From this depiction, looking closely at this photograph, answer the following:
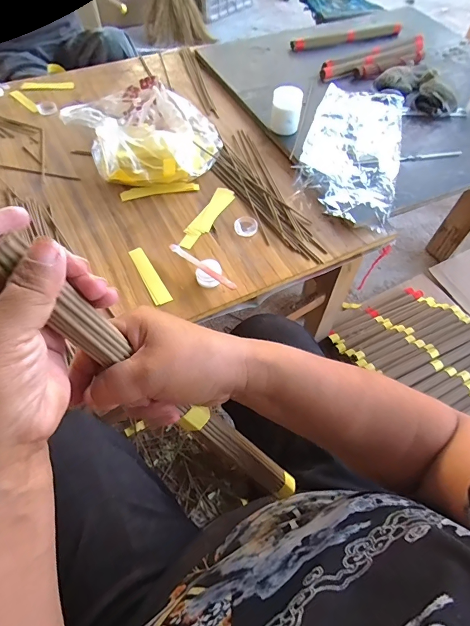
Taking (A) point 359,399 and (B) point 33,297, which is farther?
(A) point 359,399

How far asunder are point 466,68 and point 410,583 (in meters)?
1.16

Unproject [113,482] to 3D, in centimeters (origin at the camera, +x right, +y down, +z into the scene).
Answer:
(-13.8, 19.2, 40.4)

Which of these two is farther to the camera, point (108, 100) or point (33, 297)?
point (108, 100)

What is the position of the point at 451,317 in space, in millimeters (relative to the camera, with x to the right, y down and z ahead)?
(523, 10, 866)

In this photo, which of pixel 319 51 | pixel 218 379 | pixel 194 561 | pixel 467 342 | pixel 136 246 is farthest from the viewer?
pixel 319 51

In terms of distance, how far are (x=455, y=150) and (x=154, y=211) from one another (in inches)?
23.32

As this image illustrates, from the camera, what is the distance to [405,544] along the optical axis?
0.20 m

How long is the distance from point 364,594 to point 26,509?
175 mm

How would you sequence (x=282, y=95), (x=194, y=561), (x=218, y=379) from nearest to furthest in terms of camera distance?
(x=218, y=379), (x=194, y=561), (x=282, y=95)

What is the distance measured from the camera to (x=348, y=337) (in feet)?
2.95

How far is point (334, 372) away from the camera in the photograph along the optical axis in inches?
10.38

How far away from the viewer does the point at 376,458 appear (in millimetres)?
270

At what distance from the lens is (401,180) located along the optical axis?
626mm

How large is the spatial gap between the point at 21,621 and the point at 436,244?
1.25 metres

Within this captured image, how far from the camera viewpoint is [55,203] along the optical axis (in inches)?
23.91

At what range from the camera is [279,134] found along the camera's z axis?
28.04 inches

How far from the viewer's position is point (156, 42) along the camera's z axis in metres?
1.88

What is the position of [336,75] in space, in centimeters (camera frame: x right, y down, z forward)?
(23.7, -55.2, 83.2)

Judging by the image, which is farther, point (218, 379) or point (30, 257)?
point (218, 379)

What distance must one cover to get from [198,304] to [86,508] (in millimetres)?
277

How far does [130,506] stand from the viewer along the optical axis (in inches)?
15.73

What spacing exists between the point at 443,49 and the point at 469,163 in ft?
1.66
